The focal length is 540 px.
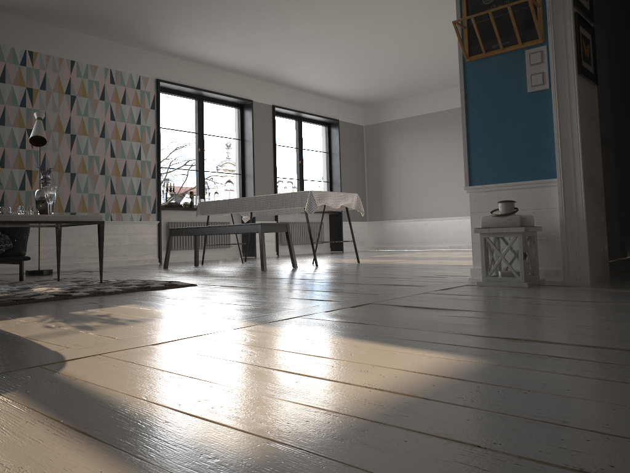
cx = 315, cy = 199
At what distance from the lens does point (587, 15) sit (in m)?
3.26

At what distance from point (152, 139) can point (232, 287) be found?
4728 mm

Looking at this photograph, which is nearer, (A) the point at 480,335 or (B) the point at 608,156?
(A) the point at 480,335

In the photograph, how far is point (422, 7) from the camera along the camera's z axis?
6.51 metres

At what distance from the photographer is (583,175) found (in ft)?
9.92

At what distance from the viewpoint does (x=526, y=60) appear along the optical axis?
10.7ft

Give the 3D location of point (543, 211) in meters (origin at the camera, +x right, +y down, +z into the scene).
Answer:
(1.34, 0.07, 3.18)

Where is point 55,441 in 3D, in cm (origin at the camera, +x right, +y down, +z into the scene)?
(-40, 37, 84)

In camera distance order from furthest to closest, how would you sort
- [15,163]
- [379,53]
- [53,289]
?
[379,53] > [15,163] > [53,289]

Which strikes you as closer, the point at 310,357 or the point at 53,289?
the point at 310,357

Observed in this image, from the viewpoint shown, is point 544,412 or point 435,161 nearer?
point 544,412

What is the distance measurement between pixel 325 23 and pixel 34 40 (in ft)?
11.6

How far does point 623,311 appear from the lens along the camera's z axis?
1.98 meters

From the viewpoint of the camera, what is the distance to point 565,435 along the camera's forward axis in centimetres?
80

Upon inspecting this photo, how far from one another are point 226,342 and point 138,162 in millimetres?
6322

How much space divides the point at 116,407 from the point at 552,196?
2793 mm

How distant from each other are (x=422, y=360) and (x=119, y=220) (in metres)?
6.55

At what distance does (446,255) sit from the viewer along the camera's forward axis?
7552 millimetres

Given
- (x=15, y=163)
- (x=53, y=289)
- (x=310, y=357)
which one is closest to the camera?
(x=310, y=357)

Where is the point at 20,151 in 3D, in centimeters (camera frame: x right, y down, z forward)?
(-343, -55, 633)

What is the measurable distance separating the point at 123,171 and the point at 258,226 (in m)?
2.95

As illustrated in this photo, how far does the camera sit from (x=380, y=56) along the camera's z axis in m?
8.23

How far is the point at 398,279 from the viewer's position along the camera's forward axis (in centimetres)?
371
